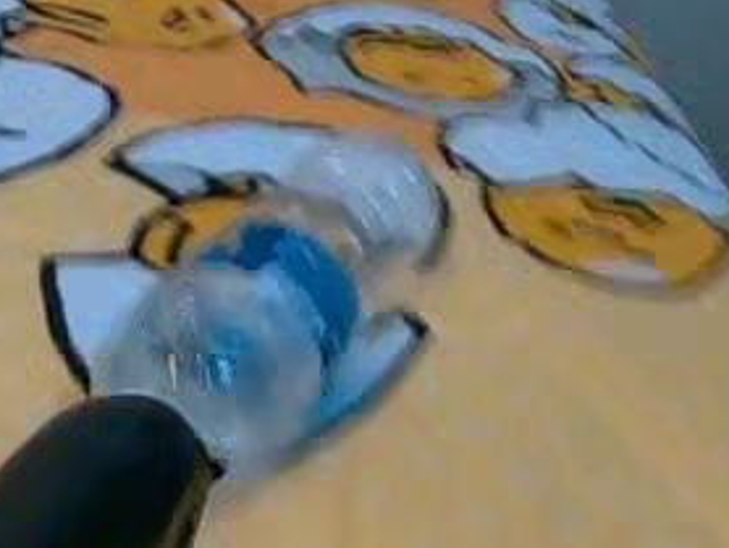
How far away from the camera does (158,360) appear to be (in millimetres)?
323

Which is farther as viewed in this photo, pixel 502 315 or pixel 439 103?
pixel 439 103

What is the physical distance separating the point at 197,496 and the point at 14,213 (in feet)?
1.12

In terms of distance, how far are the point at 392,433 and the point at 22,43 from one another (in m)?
0.33

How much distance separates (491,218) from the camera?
49.9cm

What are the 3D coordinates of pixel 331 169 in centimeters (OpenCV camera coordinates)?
(-1.5, -4.7, 50.5)

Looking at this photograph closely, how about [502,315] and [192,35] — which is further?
[192,35]

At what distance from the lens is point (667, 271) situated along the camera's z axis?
49.5 centimetres

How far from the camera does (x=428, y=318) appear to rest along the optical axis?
1.359 ft

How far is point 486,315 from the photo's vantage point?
425 millimetres

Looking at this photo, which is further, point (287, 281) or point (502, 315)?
point (502, 315)

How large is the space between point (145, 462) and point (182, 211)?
363 millimetres

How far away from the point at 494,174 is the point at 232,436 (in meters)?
0.27

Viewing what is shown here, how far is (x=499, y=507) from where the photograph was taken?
0.33 meters

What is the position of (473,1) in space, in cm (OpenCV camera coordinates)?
(8.2, -20.1, 81.7)

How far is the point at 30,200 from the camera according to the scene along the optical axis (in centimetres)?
42.9

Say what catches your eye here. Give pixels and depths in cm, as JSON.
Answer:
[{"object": "bottle", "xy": [260, 305], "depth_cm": 32.6}]

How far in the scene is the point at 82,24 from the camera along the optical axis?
608 mm
